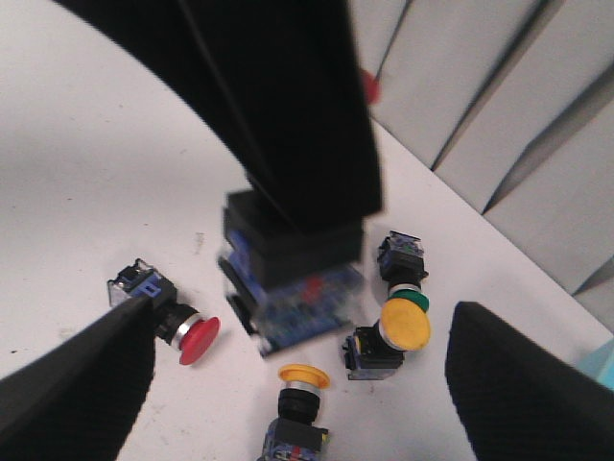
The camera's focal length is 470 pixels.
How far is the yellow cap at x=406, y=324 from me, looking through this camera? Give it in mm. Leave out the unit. 340
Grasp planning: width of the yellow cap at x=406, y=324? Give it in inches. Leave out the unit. 1.6
